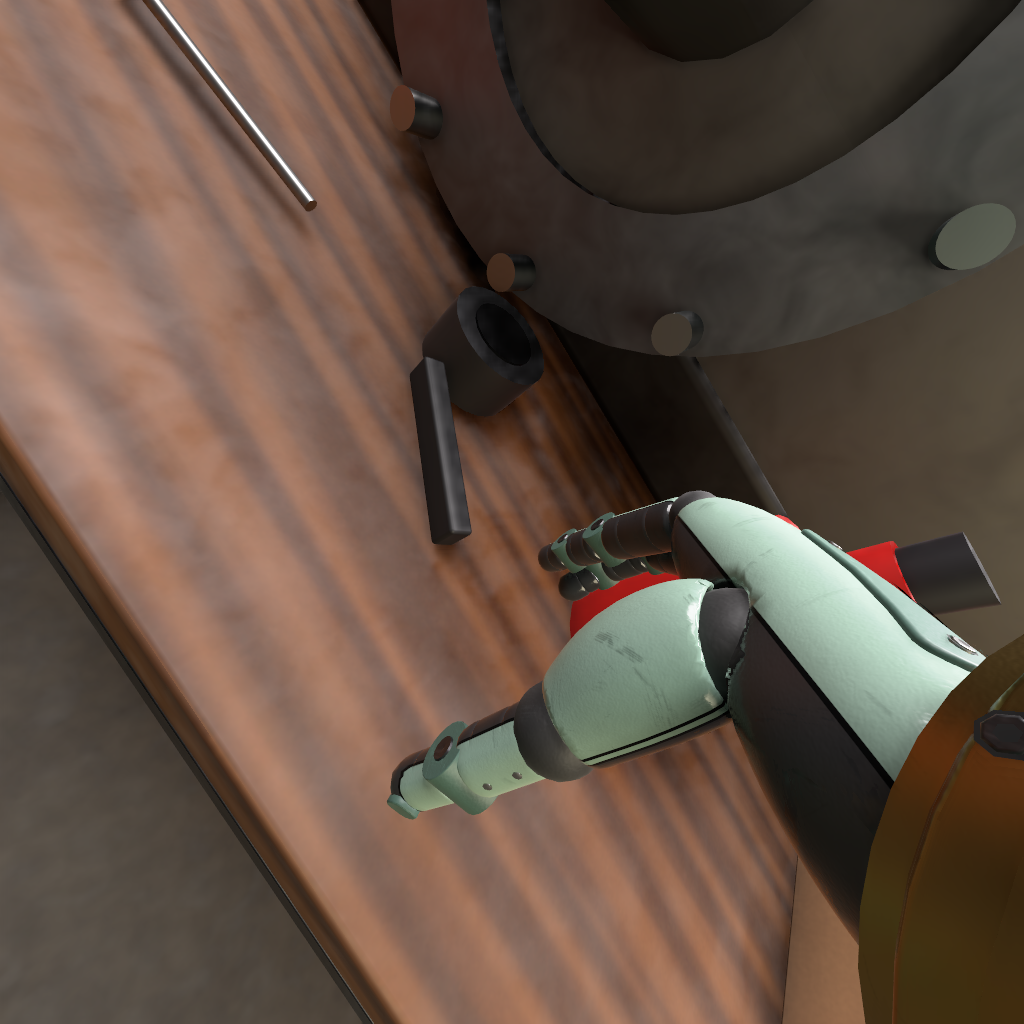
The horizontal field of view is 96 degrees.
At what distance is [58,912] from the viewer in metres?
0.668

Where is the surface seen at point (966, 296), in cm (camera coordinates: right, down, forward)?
(34.1, -16.2, 34.1)

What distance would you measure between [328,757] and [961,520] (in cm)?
52.1

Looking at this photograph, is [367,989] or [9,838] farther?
[9,838]

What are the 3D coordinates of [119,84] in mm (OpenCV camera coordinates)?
(-243, -264, 281)

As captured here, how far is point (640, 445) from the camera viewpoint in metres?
0.518

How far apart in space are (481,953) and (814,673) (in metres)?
0.282

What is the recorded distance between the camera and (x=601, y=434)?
52.0 centimetres

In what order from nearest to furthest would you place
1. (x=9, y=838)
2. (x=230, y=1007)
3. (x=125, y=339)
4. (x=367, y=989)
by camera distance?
(x=367, y=989), (x=125, y=339), (x=9, y=838), (x=230, y=1007)

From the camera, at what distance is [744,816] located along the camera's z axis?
0.432m

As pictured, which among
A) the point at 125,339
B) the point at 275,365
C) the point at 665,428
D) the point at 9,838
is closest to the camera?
the point at 125,339

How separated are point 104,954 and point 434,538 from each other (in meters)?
0.932

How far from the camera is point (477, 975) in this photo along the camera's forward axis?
0.231m

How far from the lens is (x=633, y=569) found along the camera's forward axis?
16.6 centimetres

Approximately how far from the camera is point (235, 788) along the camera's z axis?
199 mm

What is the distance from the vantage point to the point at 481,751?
0.095m

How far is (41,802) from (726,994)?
0.951m

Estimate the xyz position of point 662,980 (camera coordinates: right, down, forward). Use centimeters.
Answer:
(10.0, 31.3, 30.3)

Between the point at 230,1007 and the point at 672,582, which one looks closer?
the point at 672,582

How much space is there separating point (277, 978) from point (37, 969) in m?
0.346

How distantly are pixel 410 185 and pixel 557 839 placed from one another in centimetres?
57.0

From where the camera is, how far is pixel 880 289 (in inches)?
11.54

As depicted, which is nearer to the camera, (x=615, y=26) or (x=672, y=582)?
(x=672, y=582)
